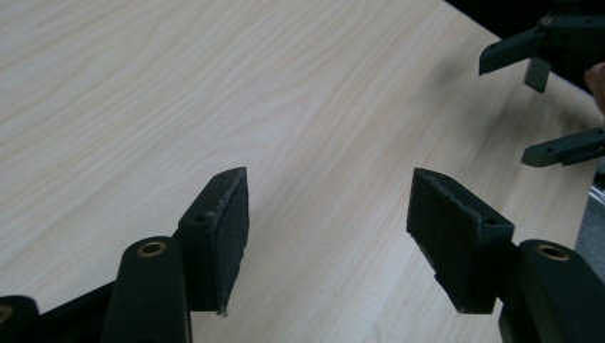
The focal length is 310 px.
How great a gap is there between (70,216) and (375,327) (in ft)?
0.64

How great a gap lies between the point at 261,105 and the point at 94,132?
115 millimetres

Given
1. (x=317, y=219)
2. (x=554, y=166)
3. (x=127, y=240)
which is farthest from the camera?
(x=554, y=166)

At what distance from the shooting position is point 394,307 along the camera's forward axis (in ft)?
0.65

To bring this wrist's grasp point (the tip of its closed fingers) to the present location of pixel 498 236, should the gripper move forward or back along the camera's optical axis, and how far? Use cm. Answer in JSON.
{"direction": "back", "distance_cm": 4.5}

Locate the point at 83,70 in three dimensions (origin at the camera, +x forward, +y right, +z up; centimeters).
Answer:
(21.9, -15.7, 7.2)

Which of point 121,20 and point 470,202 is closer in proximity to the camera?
point 470,202

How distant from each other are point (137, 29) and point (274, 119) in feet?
0.43

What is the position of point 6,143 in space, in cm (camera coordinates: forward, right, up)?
(19.0, -18.3, 1.7)

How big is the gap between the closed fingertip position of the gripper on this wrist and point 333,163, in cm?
11.8

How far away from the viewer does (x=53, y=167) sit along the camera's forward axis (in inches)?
7.46

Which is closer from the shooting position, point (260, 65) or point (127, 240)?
point (127, 240)

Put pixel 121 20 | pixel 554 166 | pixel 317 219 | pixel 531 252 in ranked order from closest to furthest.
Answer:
pixel 531 252 → pixel 317 219 → pixel 121 20 → pixel 554 166

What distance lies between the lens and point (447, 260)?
8.0 centimetres

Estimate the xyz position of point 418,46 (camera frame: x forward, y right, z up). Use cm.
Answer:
(29.7, 11.2, 12.0)

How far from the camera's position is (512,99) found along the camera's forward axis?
0.29m

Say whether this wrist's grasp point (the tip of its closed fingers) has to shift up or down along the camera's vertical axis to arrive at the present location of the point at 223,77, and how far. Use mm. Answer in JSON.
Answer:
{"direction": "up", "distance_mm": 81}

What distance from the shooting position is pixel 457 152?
25.6 centimetres

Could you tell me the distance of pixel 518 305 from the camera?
63 mm

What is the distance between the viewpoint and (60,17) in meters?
0.23

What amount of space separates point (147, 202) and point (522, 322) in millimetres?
193

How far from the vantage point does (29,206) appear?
7.02 inches

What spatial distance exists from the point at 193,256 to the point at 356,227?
0.16m

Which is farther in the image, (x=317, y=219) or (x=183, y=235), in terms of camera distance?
(x=317, y=219)

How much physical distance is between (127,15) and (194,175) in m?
0.15

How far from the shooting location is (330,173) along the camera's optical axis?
0.742ft

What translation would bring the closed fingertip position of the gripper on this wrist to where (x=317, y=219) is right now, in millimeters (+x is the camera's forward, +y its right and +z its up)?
(97, 0, -25)
